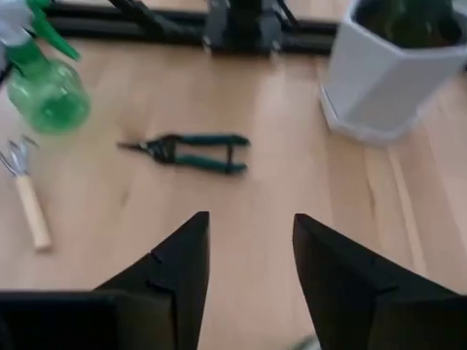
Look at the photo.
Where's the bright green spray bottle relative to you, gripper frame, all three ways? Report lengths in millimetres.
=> 228 to the left; 8 up; 298 forward
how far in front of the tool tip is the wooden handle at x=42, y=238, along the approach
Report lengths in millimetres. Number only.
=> 190
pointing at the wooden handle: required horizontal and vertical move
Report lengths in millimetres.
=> 204 to the left; 125 down
